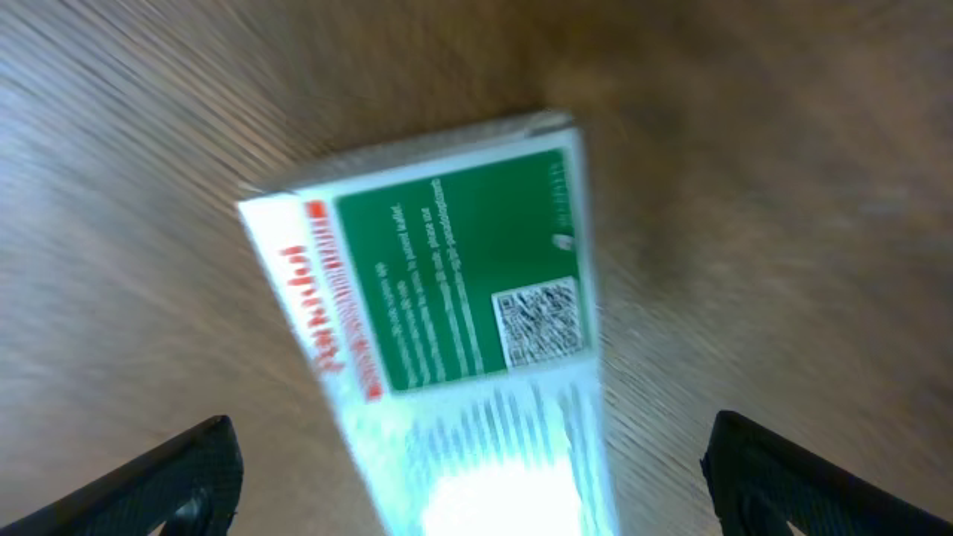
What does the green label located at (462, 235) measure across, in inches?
1.3in
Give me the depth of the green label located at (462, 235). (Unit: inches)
2.8in
